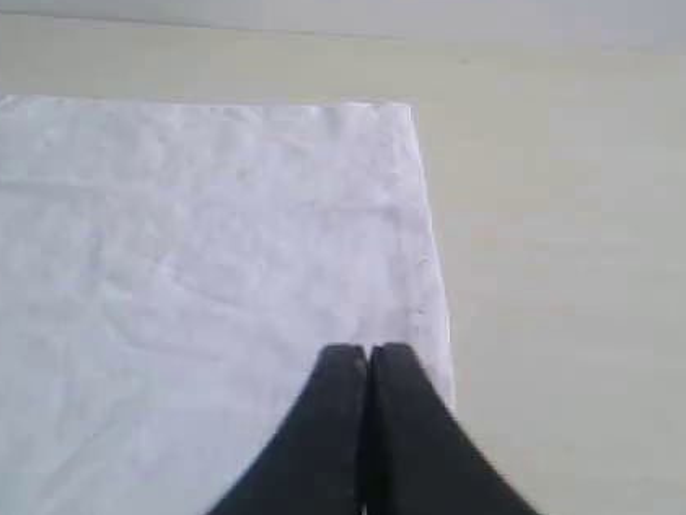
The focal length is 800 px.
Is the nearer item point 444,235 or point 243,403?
point 243,403

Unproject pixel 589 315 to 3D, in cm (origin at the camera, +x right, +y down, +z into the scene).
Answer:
(11.8, 2.7, 38.7)

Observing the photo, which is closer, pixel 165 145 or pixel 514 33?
pixel 165 145

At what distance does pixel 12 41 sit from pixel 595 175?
0.422 meters

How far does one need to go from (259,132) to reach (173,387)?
204 mm

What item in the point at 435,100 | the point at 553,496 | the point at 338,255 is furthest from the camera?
the point at 435,100

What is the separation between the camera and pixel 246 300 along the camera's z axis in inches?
15.11

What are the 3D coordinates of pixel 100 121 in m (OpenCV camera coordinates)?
(-0.152, -0.085, 0.503)

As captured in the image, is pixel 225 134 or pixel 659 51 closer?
pixel 225 134

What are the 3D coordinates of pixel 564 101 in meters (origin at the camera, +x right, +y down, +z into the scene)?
(0.155, -0.109, 0.552)

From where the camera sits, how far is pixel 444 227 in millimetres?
433

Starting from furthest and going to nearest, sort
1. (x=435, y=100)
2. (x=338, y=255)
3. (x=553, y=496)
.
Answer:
(x=435, y=100)
(x=338, y=255)
(x=553, y=496)

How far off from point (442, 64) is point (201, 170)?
22.2 cm

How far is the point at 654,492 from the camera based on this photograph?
31.7cm

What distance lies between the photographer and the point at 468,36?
641 millimetres

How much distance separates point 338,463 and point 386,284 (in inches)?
12.25

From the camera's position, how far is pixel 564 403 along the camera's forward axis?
347mm

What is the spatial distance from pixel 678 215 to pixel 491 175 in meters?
0.107

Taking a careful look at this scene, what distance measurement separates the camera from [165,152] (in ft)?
1.567

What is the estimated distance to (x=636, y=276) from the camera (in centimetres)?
41.1

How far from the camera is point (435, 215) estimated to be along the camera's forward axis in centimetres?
44.1

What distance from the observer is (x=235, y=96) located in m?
0.537

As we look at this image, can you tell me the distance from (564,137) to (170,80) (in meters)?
0.270
